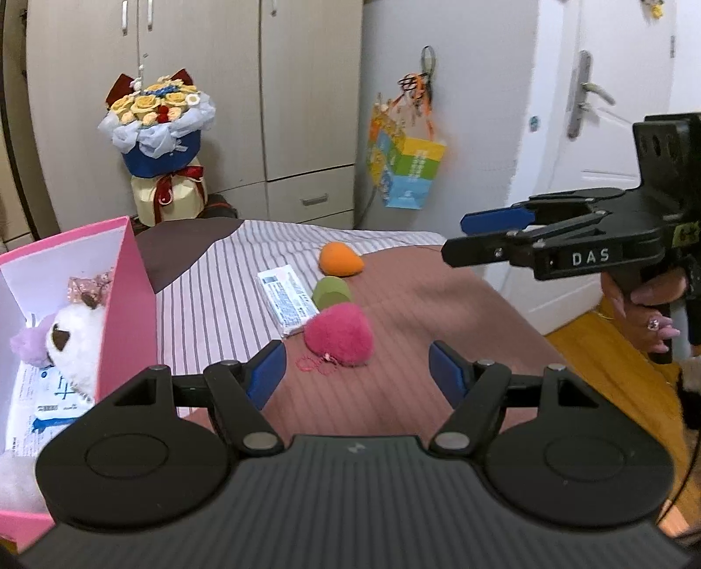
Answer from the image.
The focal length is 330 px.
object width the white tissue pack located at <290, 307> (millimeters)	43
the striped sheet located at <213, 317>–the white tissue pack located at <290, 307> distance (millimeters)	88
the striped sheet camera range (millimeters)	319
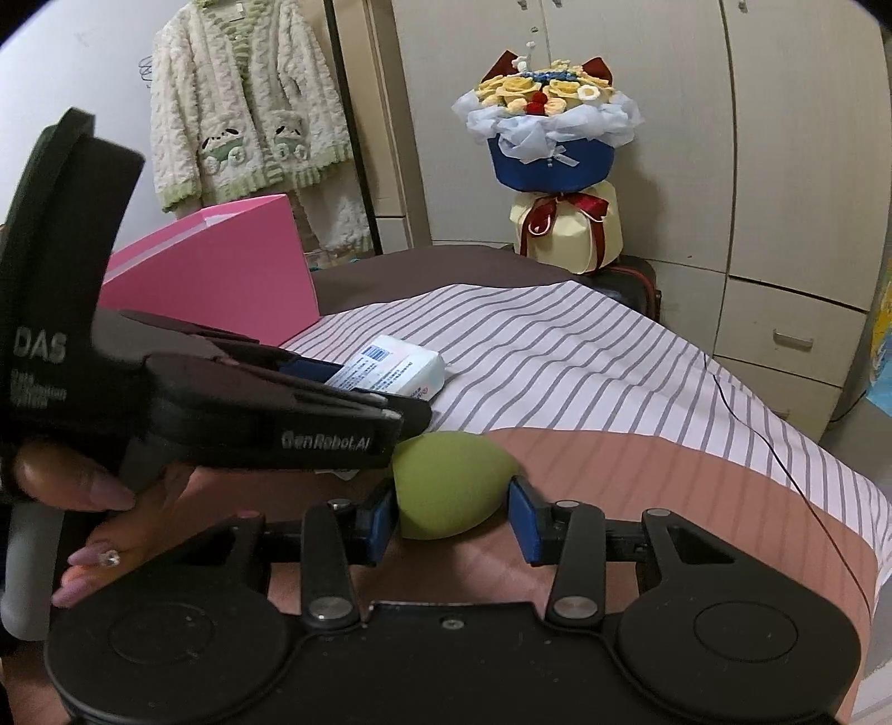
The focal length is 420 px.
object width the green egg-shaped sponge (millimeters)	41
the green egg-shaped sponge camera range (millimeters)	134
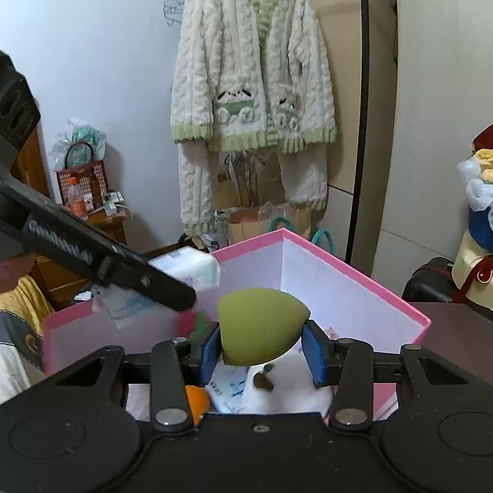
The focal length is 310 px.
the box located at <343, 300> camera range (millimeters)	313
